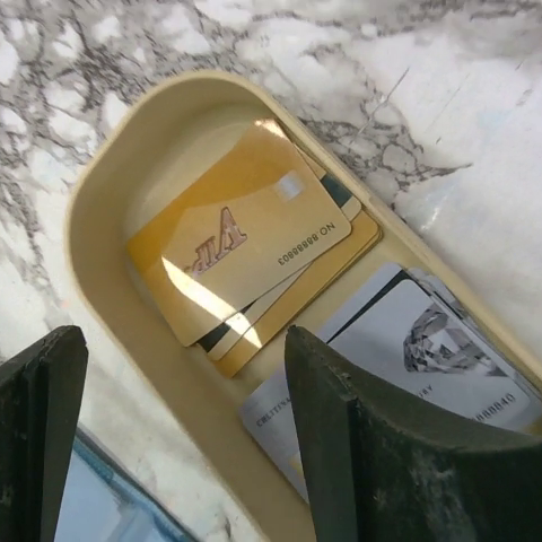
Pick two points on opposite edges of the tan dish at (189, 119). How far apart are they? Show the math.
True span ≈ 10.4 cm
Edges: (188, 432), (403, 223)
Span in the image = sqrt((403 - 188)^2 + (432 - 223)^2) = 300 px
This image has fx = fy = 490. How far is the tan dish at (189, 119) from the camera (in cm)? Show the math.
Distance from the camera = focal length * true span / span in the image = 490 * 10.4 / 300 = 17.0 cm
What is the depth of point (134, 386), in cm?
23.6
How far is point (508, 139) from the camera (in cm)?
16.0
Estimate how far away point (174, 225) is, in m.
0.206
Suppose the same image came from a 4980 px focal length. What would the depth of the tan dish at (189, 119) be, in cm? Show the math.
Distance from the camera = focal length * true span / span in the image = 4980 * 10.4 / 300 = 172.6 cm
